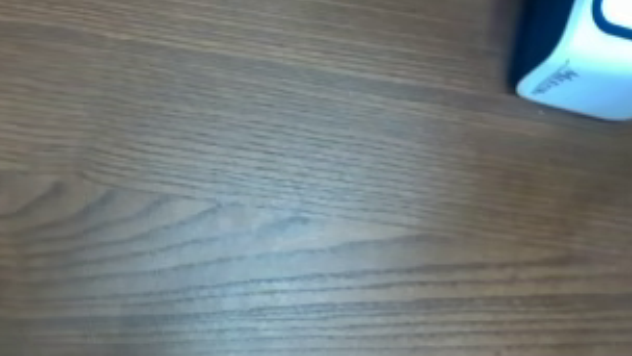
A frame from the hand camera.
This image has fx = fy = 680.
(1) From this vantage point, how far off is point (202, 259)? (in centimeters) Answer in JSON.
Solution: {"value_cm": 39.1}
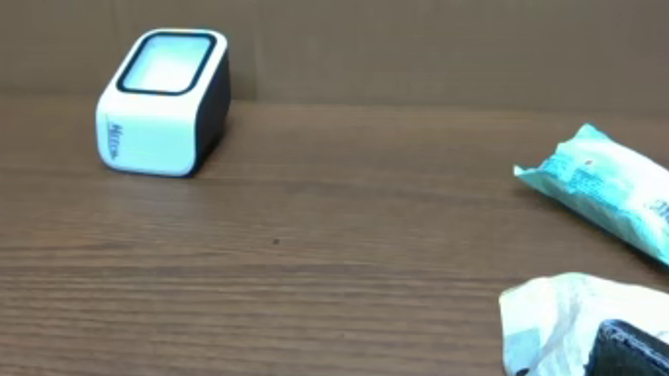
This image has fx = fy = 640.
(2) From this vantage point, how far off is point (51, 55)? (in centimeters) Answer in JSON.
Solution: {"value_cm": 66.7}
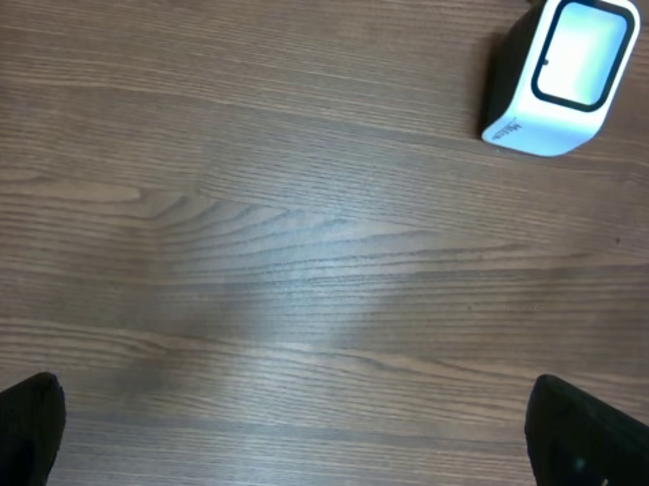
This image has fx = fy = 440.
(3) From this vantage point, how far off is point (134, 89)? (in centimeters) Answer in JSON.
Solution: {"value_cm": 37.9}
